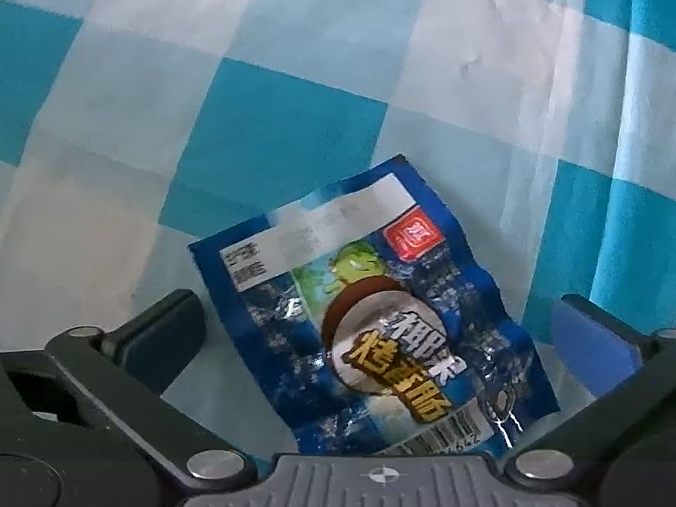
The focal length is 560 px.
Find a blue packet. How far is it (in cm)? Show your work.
Location: (357, 305)
Edge pixels: (267, 398), (479, 266)
Span in the image = sqrt((479 - 267)**2 + (398 - 266)**2) = 250 px
Real span ~ 6.5 cm
Depth = focal length * real span / span in the image = 560 * 6.5 / 250 = 14.6 cm
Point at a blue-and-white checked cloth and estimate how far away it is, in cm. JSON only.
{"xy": [167, 5], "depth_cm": 17.4}
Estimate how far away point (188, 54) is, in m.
0.17
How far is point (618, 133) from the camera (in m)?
0.17
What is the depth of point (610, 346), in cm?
10.8
